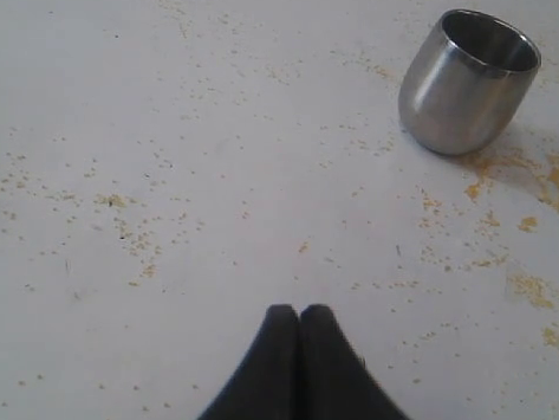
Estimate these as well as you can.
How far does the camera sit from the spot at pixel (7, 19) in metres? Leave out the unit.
0.363
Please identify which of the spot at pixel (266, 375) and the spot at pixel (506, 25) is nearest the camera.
spot at pixel (266, 375)
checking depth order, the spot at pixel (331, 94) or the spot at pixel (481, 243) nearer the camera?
spot at pixel (481, 243)
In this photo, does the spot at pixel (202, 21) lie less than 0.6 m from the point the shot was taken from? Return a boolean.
true
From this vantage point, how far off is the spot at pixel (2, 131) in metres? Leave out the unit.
0.297
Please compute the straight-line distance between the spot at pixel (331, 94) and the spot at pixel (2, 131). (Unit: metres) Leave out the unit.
0.205
